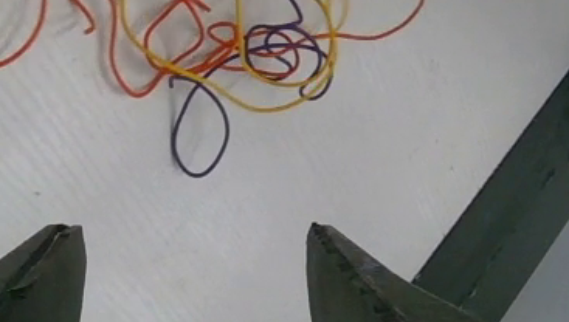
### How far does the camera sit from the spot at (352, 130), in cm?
The depth is 37.4 cm.

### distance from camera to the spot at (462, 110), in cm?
The spot at (462, 110) sits about 44.8 cm away.

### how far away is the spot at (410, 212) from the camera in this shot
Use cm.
About 43.3 cm.

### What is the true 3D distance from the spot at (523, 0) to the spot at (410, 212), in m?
My estimate is 0.165 m.

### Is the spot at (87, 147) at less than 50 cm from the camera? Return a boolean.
true

